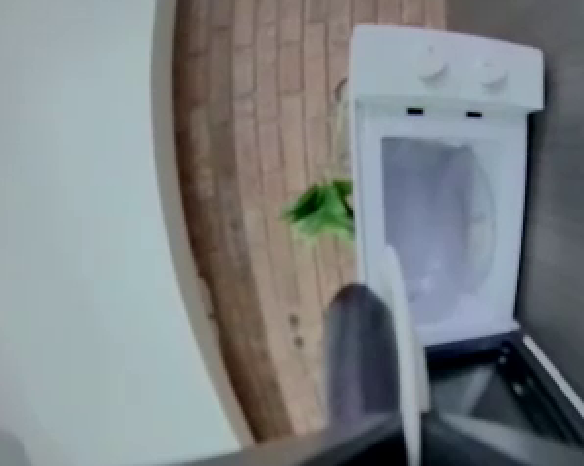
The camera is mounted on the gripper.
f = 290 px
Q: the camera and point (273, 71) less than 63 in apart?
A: Yes.
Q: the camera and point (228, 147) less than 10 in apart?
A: No.
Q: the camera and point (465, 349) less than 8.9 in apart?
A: No.
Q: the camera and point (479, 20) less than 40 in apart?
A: Yes.
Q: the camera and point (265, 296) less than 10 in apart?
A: No.
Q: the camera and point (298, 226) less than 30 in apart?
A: Yes.
